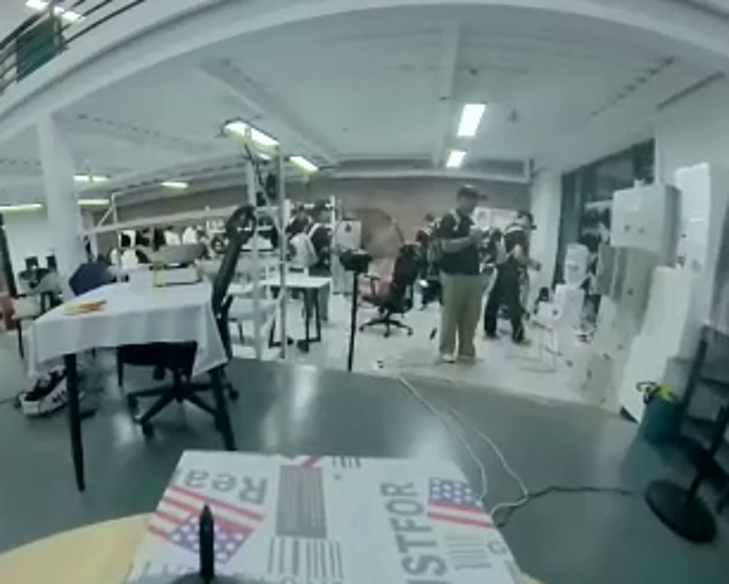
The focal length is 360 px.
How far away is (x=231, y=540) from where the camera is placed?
0.188m

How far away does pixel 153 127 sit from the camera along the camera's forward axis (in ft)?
13.139

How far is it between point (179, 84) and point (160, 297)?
3.003m

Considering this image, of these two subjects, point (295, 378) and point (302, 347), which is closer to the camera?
point (295, 378)

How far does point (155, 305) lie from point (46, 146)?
2.940 m

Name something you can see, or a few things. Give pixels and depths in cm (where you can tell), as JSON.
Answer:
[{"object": "printed box", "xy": [340, 525], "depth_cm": 22.6}, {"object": "screwdriver", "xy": [205, 554]}]

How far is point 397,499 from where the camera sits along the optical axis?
26.6cm

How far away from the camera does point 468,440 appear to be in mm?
1894

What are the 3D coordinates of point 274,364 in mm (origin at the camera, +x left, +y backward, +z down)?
(688, -2751, 554)

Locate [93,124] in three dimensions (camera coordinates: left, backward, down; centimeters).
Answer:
(282.5, -339.4, -219.1)

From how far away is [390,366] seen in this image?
340.4 centimetres

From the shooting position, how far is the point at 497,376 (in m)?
3.353

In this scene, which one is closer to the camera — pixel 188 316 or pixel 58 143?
pixel 188 316

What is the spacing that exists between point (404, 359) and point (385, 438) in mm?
1825

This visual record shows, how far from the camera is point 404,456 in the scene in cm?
167.2

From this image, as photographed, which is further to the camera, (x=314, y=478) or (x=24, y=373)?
(x=24, y=373)

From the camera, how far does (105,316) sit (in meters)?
0.966

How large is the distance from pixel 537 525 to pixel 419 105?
4.319m
